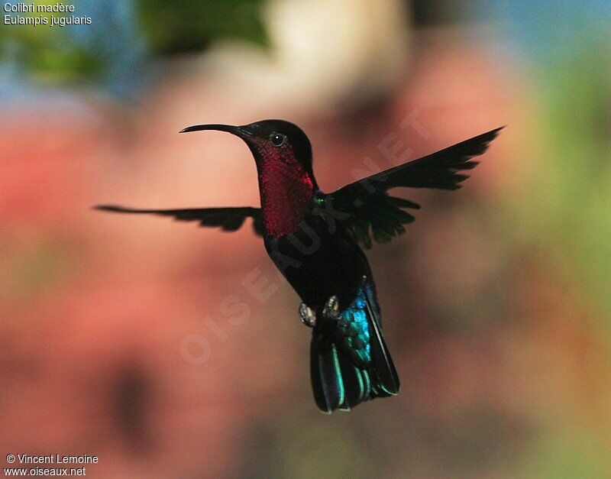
<question>Is the hovering hummingbird at (331, 248) more than 3 inches wide, edge to edge?</question>
<answer>yep</answer>
<question>How far is the hovering hummingbird at (331, 248) from where the picture was taken?</question>
<answer>approx. 12.6 inches</answer>
